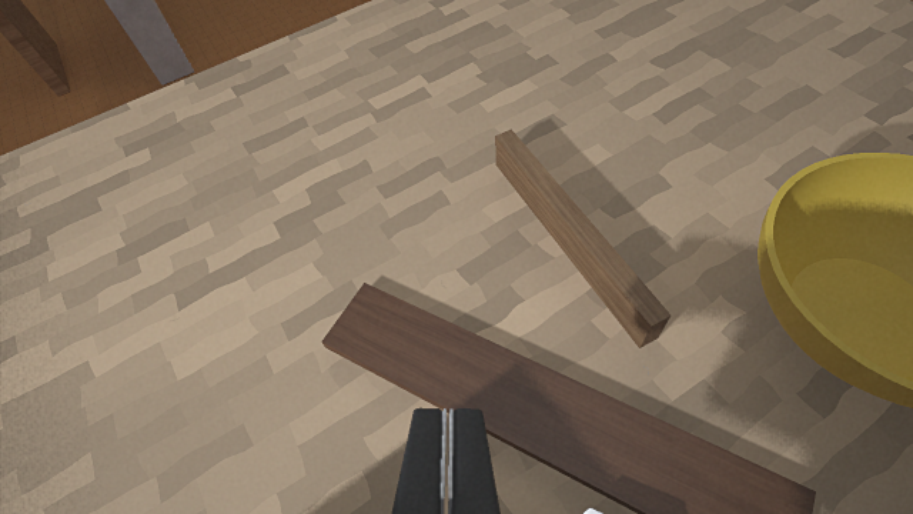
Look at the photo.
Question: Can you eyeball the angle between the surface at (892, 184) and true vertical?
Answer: 18°

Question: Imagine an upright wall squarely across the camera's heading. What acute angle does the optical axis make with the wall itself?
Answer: 34°

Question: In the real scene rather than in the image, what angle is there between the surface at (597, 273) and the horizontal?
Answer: 89°

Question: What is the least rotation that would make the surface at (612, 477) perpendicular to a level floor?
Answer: 90°

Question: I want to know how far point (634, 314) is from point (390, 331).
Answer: 9.1 cm

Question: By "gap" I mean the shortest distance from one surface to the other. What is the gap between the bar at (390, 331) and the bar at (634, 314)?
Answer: 2.4 cm

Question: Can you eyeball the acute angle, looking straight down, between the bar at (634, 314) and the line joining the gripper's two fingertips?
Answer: 63°

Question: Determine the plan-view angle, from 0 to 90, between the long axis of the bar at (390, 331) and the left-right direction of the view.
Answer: 29°

